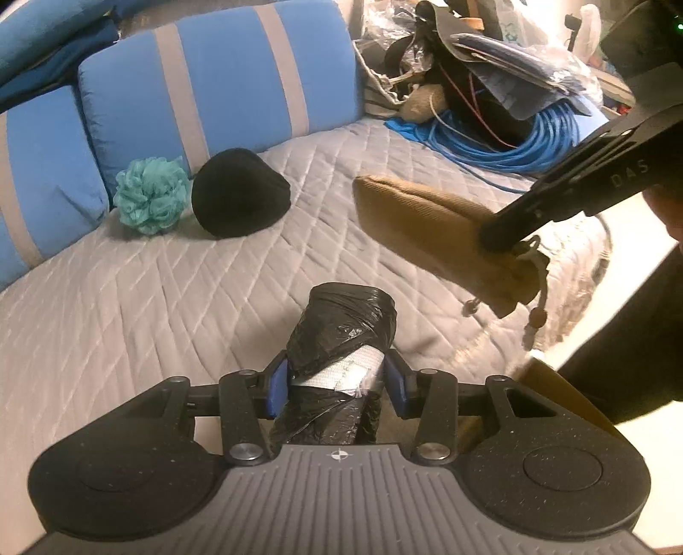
**Question:** Which sits in front relative to the camera, the black plastic-wrapped roll near column 341, row 341 or the blue cushions near column 213, row 81?
A) the blue cushions
B) the black plastic-wrapped roll
**Answer:** B) the black plastic-wrapped roll

**Question:** Which sits in front relative to the camera, the burlap pouch near column 435, row 238 or pixel column 116, row 100?
A) the burlap pouch near column 435, row 238
B) pixel column 116, row 100
**Answer:** A) the burlap pouch near column 435, row 238

**Question:** Which sits in front relative to the camera, the grey quilted cover near column 170, row 299 or the teal pouf near column 152, row 200?
A) the grey quilted cover
B) the teal pouf
**Answer:** A) the grey quilted cover

**Question:** Which sits in front relative to the camera, pixel column 250, row 101 or pixel column 225, row 340?
A) pixel column 250, row 101
B) pixel column 225, row 340
**Answer:** B) pixel column 225, row 340

**Question:** Which sits in front relative to the camera, pixel column 214, row 393 or pixel column 350, row 325?
A) pixel column 214, row 393
B) pixel column 350, row 325
**Answer:** A) pixel column 214, row 393

**Question:** At what distance from the camera does pixel column 499, row 182 appear?
A) 10 cm
B) 22 cm
C) 5 cm
D) 48 cm
**Answer:** D) 48 cm

**Question:** Has pixel column 282, row 27 got more than 100 cm of space between it and the camera?
A) No
B) Yes
**Answer:** A) No

